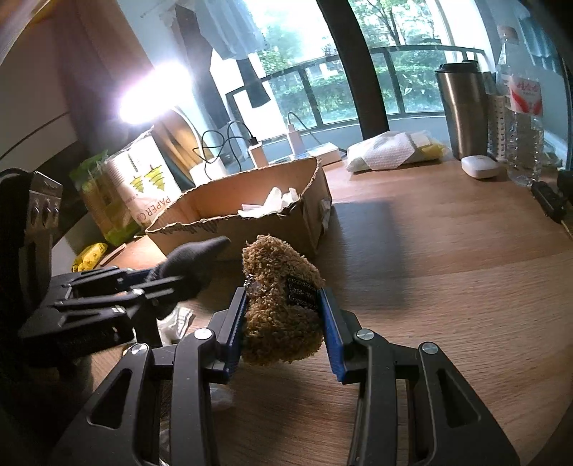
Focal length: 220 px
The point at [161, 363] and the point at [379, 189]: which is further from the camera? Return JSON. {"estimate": "point at [379, 189]"}
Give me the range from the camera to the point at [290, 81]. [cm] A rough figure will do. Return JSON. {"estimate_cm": 138}
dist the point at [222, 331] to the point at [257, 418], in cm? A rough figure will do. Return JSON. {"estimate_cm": 10}
